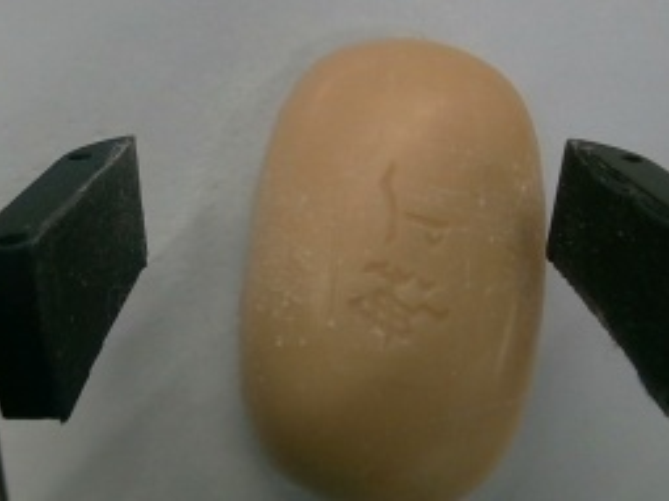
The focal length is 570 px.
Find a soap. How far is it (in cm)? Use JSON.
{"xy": [394, 284], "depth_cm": 8.3}
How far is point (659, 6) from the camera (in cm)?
14.2
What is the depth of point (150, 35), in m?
0.139
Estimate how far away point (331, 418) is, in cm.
8.8
